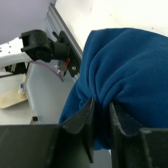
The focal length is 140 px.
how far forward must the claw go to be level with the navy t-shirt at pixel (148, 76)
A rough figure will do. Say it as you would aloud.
eleven millimetres
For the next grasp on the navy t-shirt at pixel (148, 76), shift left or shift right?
right
